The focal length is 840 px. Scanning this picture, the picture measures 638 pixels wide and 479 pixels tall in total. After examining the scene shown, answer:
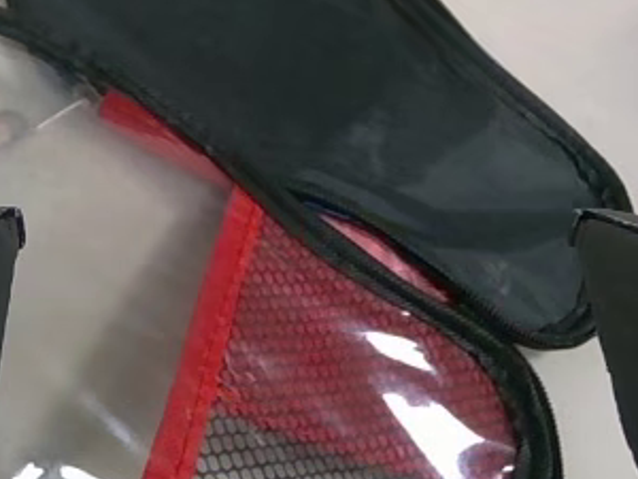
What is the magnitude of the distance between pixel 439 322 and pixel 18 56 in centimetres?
14.4

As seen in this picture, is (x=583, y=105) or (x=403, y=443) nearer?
(x=403, y=443)

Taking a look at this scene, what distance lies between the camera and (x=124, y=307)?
0.674ft

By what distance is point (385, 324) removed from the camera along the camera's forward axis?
0.230 m

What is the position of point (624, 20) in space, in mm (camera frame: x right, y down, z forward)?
(145, -105, 408)

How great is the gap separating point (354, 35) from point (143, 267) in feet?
0.472

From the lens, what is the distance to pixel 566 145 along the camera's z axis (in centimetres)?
32.1

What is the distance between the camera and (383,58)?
314mm

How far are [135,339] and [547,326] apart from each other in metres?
0.127

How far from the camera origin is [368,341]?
0.224 m

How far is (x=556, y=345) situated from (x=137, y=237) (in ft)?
0.417

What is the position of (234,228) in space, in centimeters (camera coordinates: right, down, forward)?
(-2.2, -0.3, 21.2)

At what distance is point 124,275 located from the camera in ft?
0.691

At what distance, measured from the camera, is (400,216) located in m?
0.265

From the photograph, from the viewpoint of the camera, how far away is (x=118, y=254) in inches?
8.40

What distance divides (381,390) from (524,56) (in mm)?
199

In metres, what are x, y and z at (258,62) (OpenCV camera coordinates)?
(-0.021, -0.060, 0.282)

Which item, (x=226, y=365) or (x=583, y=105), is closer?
(x=226, y=365)

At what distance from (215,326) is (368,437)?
1.83 inches

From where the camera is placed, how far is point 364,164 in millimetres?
274
